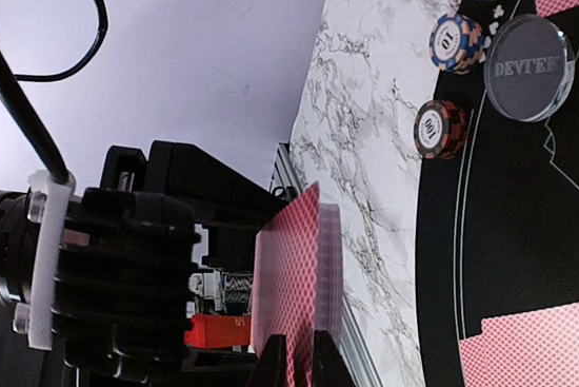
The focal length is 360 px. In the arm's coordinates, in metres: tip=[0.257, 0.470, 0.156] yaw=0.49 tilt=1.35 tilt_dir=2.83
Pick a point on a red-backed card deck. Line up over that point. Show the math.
Red-backed card deck: at (541, 363)
Spot straight below the gripper: (569, 295)
Error right in the picture ≈ -0.018 m
Error up in the picture ≈ -0.037 m
Picture right, in the arm's axes = (cos(yaw), sin(yaw)) = (cos(0.49), sin(0.49)) = (0.882, 0.471)
Picture up, in the arm's axes = (-sin(yaw), cos(yaw)) = (-0.471, 0.882)
Move = error right · picture right + error up · picture up = -0.018 · (0.882, 0.471) + (-0.037) · (-0.471, 0.882) = (0.002, -0.041) m
New position = tip + move = (0.257, 0.470) + (0.002, -0.041) = (0.259, 0.429) m
Length of the move = √(0.002² + (-0.041)²) = 0.041 m
Lined up already (within 0.02 m)? 0.041 ≥ 0.02, so no
